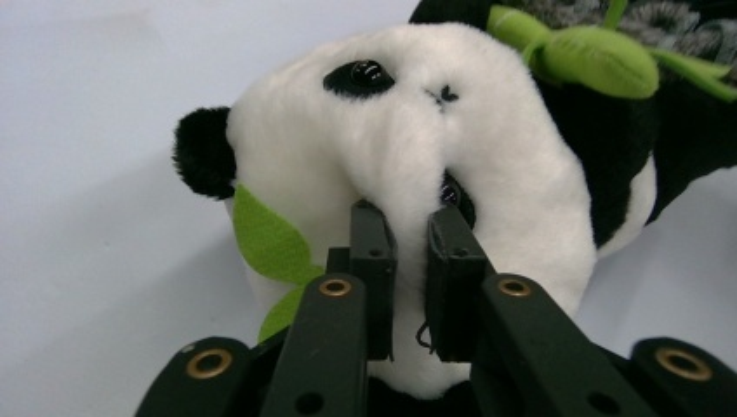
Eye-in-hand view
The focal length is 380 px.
Distance from camera to the spot at (360, 183): does it exceed 20 cm?
no
Is the gap between the camera and the spot at (532, 145) smaller than 24 cm?
yes
For my depth test, please say which of the spot at (56, 188) and the spot at (682, 242) is the farther object.
spot at (682, 242)
quick q: the spot at (146, 292) under 7 cm from the cam?
no
